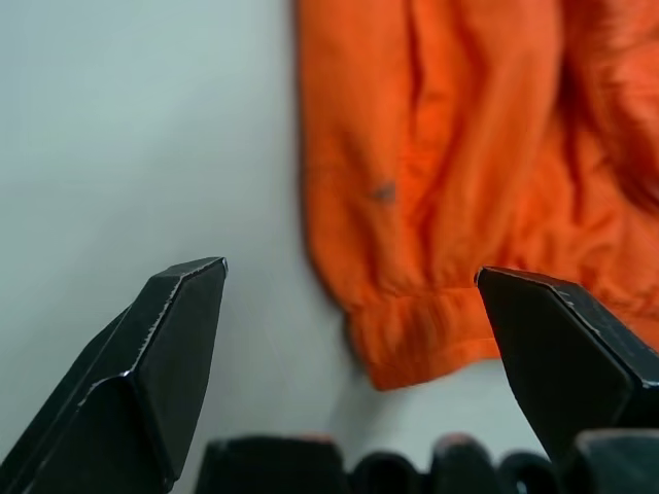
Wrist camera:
Input: Is the spot at (372, 199) nearer the camera than the spot at (554, 184) is? True or false?
Output: True.
Input: How far does the spot at (355, 301) sit from the spot at (482, 192)? Use centimeters.
Output: Roughly 4.9 cm.
Input: How far away from the viewer does the spot at (482, 192) sit? Use centimeters.
Output: Roughly 11.9 cm.
Input: distance camera the spot at (426, 293)
Use centimeters.
Output: Roughly 12.0 cm.
Input: Find the distance between the spot at (277, 290) and the camera. Use centimeters.
Output: Roughly 11.2 cm.
Input: I want to know how far the spot at (543, 185) is from the camera. Use centimeters.
Output: Roughly 14.6 cm.
